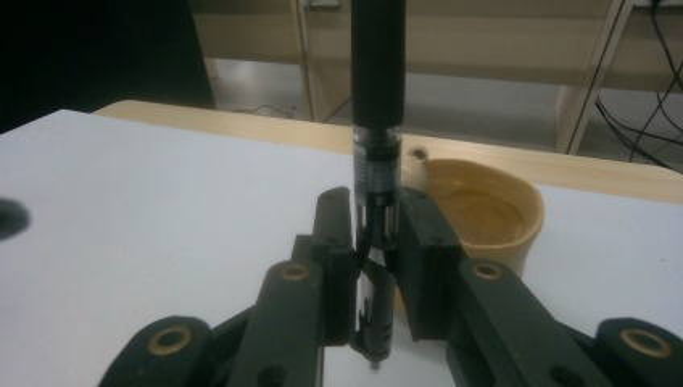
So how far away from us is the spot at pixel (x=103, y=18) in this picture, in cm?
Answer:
101.2 cm.
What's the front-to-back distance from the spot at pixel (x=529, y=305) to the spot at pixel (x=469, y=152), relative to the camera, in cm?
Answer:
33.1 cm.
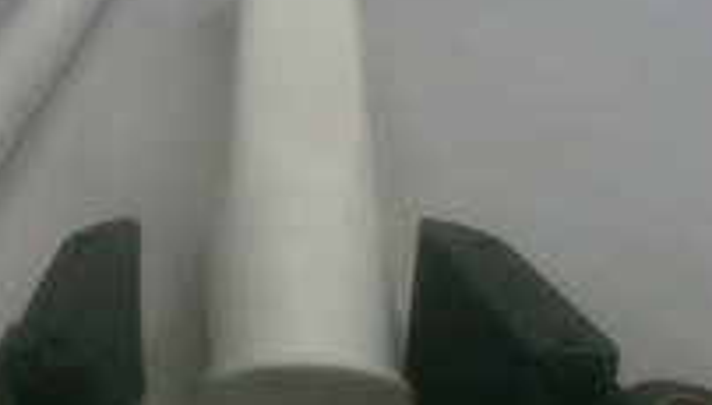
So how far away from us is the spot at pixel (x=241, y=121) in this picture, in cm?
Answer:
10.5 cm.
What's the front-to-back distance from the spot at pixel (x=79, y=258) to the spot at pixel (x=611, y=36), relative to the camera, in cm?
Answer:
7.8 cm.
